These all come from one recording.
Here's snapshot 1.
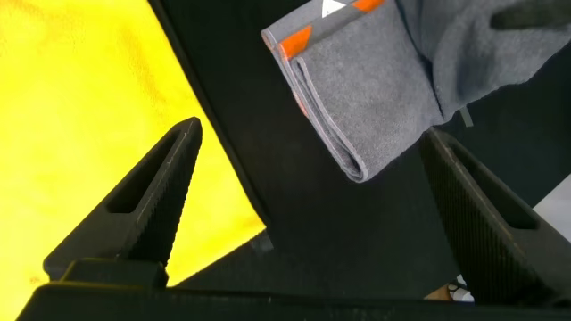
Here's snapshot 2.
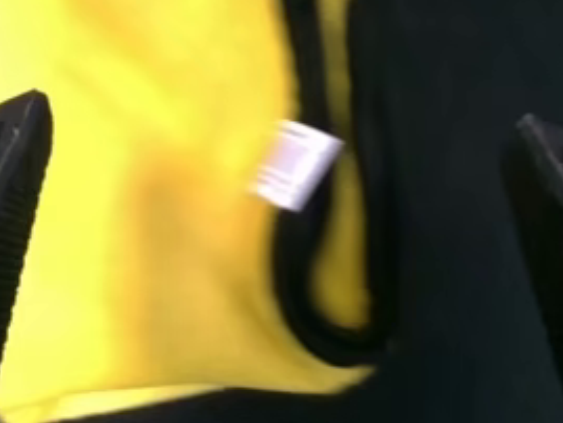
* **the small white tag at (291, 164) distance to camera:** 20.2 centimeters
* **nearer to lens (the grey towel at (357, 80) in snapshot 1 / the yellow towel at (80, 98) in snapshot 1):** the yellow towel
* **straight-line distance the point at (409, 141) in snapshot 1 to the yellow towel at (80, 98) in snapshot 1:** 33.2 centimeters
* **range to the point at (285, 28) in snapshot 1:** 29.0 centimeters
